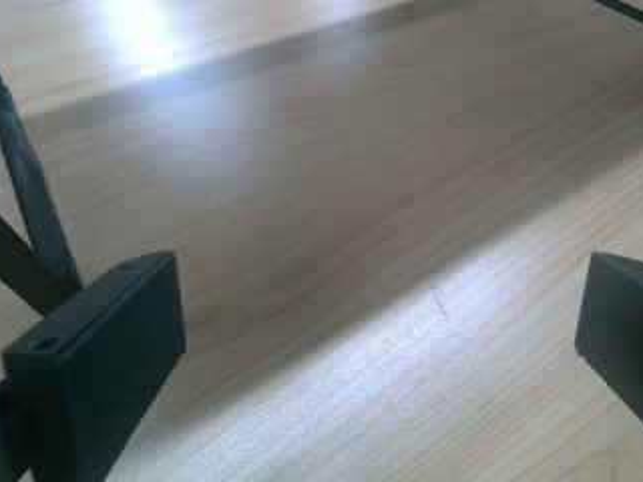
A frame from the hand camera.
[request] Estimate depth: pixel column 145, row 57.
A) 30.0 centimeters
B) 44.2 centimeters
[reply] A
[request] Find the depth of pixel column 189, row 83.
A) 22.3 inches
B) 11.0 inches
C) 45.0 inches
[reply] B
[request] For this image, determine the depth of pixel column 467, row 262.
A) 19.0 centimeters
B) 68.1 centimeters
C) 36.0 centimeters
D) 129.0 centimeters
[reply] A
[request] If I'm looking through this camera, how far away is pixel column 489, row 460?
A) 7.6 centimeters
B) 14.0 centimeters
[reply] B
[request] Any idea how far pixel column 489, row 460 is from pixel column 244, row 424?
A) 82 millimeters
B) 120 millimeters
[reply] A
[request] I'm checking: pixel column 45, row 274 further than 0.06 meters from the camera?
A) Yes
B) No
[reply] A
